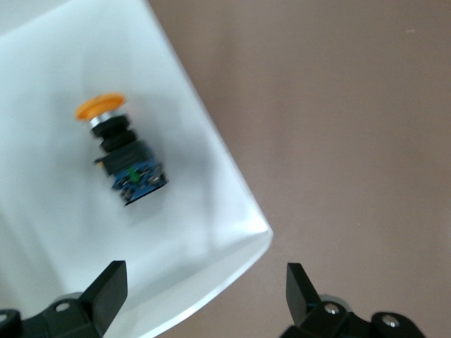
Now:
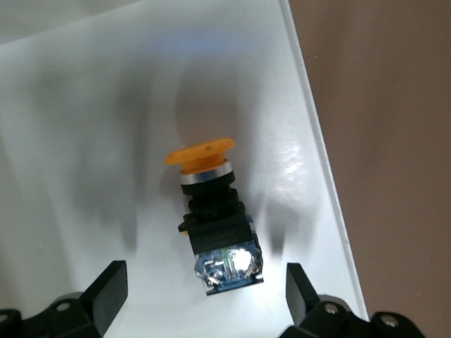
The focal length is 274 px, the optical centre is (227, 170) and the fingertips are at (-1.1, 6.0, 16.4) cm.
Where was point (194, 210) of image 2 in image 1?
[102, 143]
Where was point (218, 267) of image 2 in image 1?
[129, 183]
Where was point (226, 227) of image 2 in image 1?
[127, 150]
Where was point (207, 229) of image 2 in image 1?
[114, 155]
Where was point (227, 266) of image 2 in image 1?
[135, 181]
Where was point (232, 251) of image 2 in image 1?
[136, 168]
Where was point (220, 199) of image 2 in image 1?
[119, 133]
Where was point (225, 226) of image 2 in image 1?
[126, 150]
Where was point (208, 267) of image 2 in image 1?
[122, 184]
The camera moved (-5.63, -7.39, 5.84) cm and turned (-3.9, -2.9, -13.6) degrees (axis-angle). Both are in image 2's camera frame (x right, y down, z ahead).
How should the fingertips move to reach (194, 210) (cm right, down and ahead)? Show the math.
Match in image 1: (102, 143)
Lens distortion: small
With the camera's turn undone = (102, 143) rotated by (3.9, 2.9, 13.6) degrees = (129, 98)
Disparity in y = 98 - 210 = -112 px
Pixels from centre = 98 - 170 = -72 px
Depth = (focal length * move down - pixels from centre * move ahead) / disparity = (274 * (-7.39) - (-72) * 5.84) / (-112) = (-2024.86 - (-420.48)) / (-112) = -1604.38 / (-112) = 14.3 cm
Right of the camera = (x - centre x) * depth / focal length = (194 - 227) * 14.3 / 274 = -1.7 cm
Down from the camera = (y - centre y) * depth / focal length = (210 - 170) * 14.3 / 274 = 2.1 cm
From the fingertips = (right, down, depth) - fingertips = (-1.7, 2.1, 14.3) - (-1.1, 6.0, 16.4) = (-0.6, -3.9, -2.1) cm
If I closed now, would that point be between the fingertips? no
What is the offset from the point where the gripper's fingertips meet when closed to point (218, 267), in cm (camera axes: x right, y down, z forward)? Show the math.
Match in image 1: (129, 183)
Lens distortion: small
With the camera's turn undone = (129, 183) rotated by (3.9, 2.9, 13.6) degrees = (146, 143)
Disparity in y = 143 - 267 = -124 px
Pixels from centre = 143 - 170 = -27 px
Depth = (focal length * move down - pixels from centre * move ahead) / disparity = (274 * (-7.39) - (-27) * 5.84) / (-124) = (-2024.86 - (-157.68)) / (-124) = -1867.18 / (-124) = 15.1 cm
Right of the camera = (x - centre x) * depth / focal length = (218 - 227) * 15.1 / 274 = -0.5 cm
Down from the camera = (y - centre y) * depth / focal length = (267 - 170) * 15.1 / 274 = 5.3 cm
From the fingertips = (right, down, depth) - fingertips = (-0.5, 5.3, 15.1) - (-1.1, 6.0, 16.4) = (0.6, -0.7, -1.3) cm
If I closed now, would that point be between the fingertips? yes
